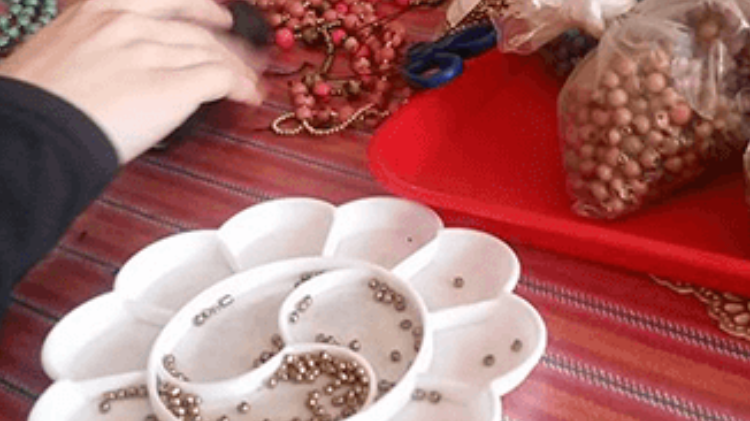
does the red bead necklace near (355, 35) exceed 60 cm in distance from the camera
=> yes
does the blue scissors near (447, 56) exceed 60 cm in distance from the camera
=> yes
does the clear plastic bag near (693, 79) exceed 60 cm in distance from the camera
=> yes
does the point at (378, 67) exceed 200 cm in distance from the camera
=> no
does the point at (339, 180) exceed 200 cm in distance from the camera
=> no
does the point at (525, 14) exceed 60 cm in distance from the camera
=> yes
